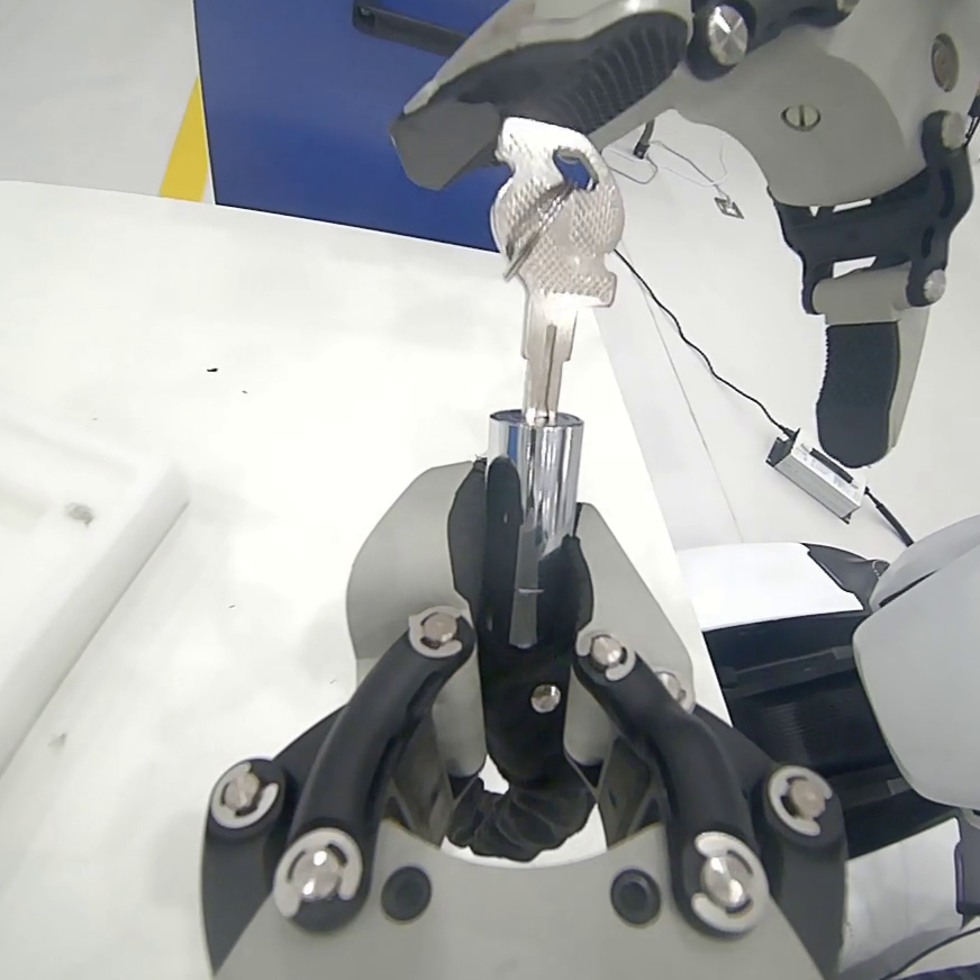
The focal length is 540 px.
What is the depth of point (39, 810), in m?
0.25
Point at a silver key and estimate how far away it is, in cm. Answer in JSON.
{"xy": [553, 224], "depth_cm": 9.5}
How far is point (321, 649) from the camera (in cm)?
33.1
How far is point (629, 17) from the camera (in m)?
0.09
